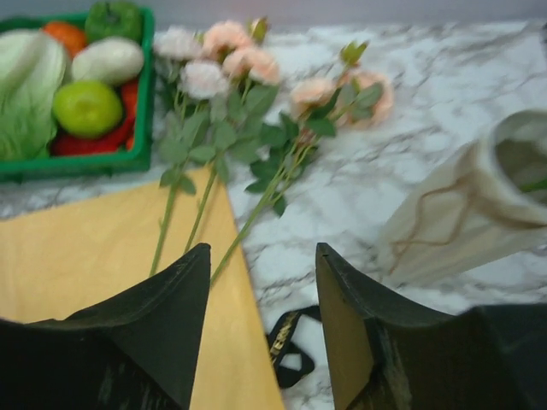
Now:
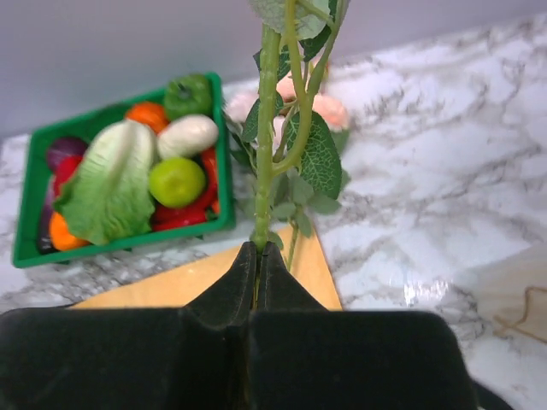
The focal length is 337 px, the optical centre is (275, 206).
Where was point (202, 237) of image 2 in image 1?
[110, 173]
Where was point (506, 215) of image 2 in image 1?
[408, 181]
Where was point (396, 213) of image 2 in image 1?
[313, 170]
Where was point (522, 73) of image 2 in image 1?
[431, 65]
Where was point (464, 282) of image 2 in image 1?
[368, 236]
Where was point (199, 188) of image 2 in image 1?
[114, 119]
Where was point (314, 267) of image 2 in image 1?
[228, 214]
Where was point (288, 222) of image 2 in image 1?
[205, 167]
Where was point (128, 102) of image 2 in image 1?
[42, 17]
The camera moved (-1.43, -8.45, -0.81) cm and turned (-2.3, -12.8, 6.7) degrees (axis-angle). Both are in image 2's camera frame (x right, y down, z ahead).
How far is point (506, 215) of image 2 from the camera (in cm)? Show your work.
Same point in image 1: (408, 181)
Lens distortion: small
Corrected for the turn = (408, 181) rotated by (2.3, 12.8, -6.7) degrees = (501, 141)
Parallax in y = 141 − 215 = -74 px
Pixels from centre = 141 − 206 = -65 px
Depth = (focal length × move down − pixels from centre × move ahead) / parallax = (337 × (-8.45) − (-65) × (-0.81)) / (-74) = (-2847.65 − 52.65) / (-74) = -2900.3 / (-74) = 39.2 cm
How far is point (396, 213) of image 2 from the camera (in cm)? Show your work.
Same point in image 1: (313, 170)
Lens distortion: small
Corrected for the turn = (313, 170) rotated by (2.3, 12.8, -6.7) degrees = (387, 145)
Parallax in y = 145 − 213 = -68 px
Pixels from centre = 145 − 206 = -61 px
Depth = (focal length × move down − pixels from centre × move ahead) / parallax = (337 × (-8.45) − (-61) × (-0.81)) / (-68) = (-2847.65 − 49.41) / (-68) = -2897.06 / (-68) = 42.6 cm
